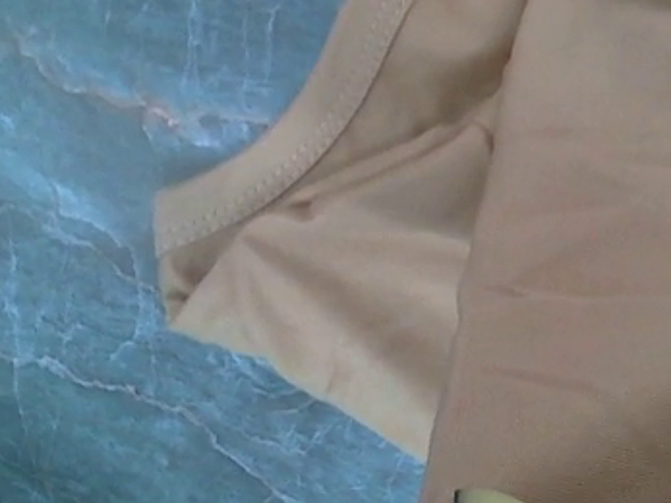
1. Is the spot at pixel <362, 258> in excess of 20 inches from the lens? (yes/no)
no
2. In this picture, how far from the camera is the spot at pixel <41, 84>?
around 7.6 inches
3. What's the camera's distance to the spot at pixel <229, 238>?
around 7.2 inches
4. Tell me how far into the scene the spot at pixel <528, 420> sits, measured from the camera.
around 6.0 inches
5. Any idea how far the spot at pixel <662, 364> is from the spot at pixel <285, 252>?
around 3.4 inches
6. Based on this photo, what's the distance between the spot at pixel <362, 258> and the spot at pixel <528, 420>?
around 2.1 inches
7. Guess how far the spot at pixel <668, 118> is from the lens.
around 6.1 inches
